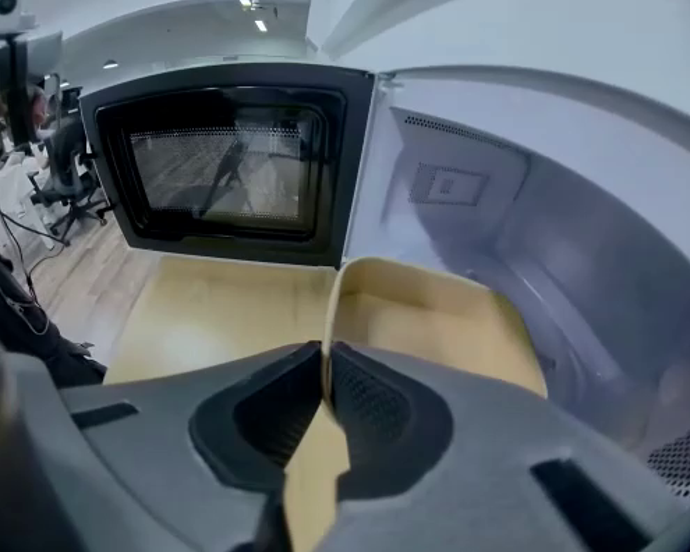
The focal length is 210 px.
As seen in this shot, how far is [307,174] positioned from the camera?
0.210m

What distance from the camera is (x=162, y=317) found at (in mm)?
211

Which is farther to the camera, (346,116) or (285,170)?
(285,170)

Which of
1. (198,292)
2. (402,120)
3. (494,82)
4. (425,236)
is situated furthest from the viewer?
(425,236)

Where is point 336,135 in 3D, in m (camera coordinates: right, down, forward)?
(-0.006, -0.133, 0.173)

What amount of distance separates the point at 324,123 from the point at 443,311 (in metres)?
0.201

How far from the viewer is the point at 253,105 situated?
14.4cm

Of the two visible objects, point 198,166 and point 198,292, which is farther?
point 198,292

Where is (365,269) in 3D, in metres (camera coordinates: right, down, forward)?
(0.015, -0.004, 0.153)

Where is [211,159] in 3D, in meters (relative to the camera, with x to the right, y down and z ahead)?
(-0.150, -0.127, 0.185)

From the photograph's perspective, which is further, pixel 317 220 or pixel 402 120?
pixel 317 220

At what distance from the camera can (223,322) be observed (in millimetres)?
229

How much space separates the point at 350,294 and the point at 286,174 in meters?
0.154

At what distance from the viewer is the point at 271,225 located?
25.8 centimetres

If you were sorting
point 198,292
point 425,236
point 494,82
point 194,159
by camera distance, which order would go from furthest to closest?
point 425,236 → point 198,292 → point 194,159 → point 494,82

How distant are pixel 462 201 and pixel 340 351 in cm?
29.2

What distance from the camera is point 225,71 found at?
113mm

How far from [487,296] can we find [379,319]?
0.101 metres

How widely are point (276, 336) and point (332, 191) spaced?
0.576ft

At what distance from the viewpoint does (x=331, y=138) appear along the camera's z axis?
0.175 meters

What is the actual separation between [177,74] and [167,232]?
21.1 centimetres

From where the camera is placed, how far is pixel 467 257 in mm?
306

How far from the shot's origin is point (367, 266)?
152 millimetres
